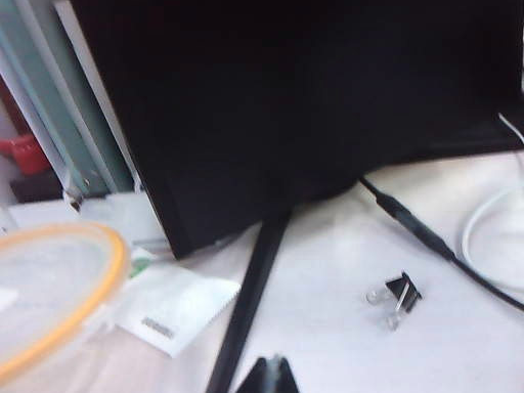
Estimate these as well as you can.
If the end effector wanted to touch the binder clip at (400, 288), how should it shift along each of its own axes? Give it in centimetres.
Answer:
right 6.1; down 13.0; forward 17.5
